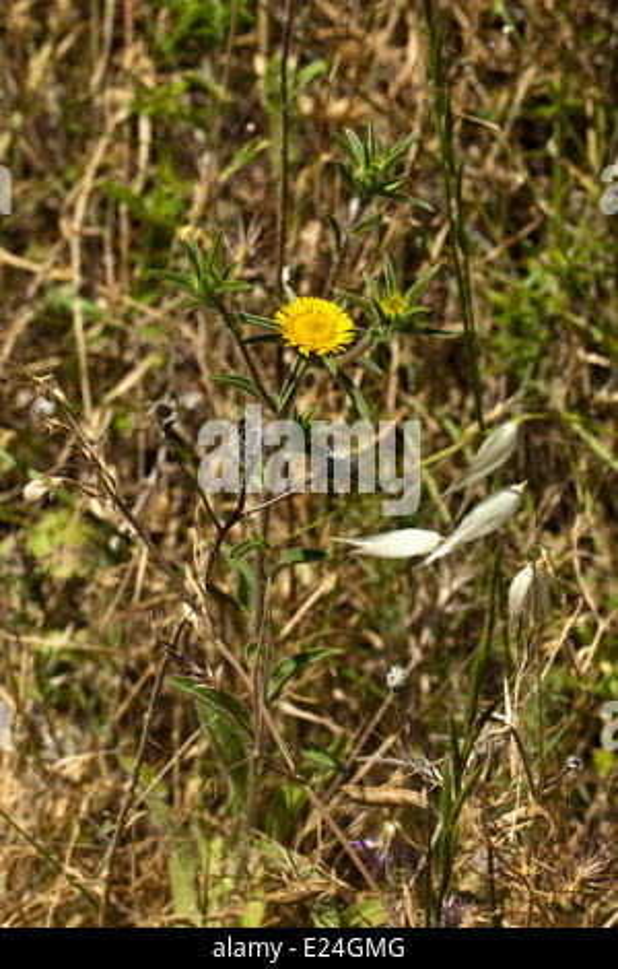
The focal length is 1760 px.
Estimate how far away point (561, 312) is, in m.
0.554
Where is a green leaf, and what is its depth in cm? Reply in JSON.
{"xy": [217, 704], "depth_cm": 41.9}
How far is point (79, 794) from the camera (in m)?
0.503
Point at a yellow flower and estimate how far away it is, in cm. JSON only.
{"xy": [316, 326], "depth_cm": 38.0}
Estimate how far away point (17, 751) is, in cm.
49.1
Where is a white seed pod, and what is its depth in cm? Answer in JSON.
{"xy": [394, 543], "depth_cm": 40.7}
